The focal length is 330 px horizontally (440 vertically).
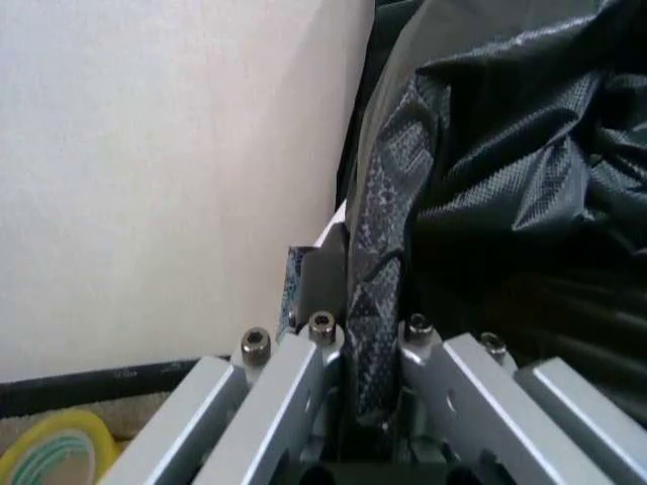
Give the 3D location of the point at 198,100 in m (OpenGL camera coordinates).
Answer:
(-0.114, 0.102, -0.298)

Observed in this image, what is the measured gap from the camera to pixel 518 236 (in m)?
0.129

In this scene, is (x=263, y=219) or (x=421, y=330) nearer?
(x=421, y=330)

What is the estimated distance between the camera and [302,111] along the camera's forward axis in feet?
1.050

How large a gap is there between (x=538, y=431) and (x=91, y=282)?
17.80 inches

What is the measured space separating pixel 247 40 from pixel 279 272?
8.54 inches

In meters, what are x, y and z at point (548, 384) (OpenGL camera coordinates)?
(0.052, -0.023, -0.074)

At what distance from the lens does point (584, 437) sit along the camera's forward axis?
6.7 centimetres

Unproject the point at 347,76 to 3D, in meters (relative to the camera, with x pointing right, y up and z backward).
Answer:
(0.023, 0.122, -0.310)

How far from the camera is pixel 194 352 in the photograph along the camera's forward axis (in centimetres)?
48.5

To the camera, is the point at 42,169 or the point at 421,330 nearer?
the point at 421,330

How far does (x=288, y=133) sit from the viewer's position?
32.9 centimetres

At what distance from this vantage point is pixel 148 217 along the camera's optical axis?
1.159ft

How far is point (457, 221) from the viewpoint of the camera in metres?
0.128

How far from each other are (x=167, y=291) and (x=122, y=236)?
77 millimetres

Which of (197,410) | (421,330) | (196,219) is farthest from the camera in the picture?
(196,219)

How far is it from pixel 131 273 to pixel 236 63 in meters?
0.234

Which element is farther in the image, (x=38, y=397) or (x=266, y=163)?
(x=38, y=397)

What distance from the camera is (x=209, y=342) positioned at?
0.479 meters

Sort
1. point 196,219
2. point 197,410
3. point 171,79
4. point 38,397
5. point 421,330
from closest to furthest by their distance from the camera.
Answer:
point 197,410 < point 421,330 < point 171,79 < point 196,219 < point 38,397

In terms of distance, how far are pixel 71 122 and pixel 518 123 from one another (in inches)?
13.63

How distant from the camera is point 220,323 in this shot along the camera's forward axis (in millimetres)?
463

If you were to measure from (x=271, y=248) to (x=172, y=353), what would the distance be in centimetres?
20.9
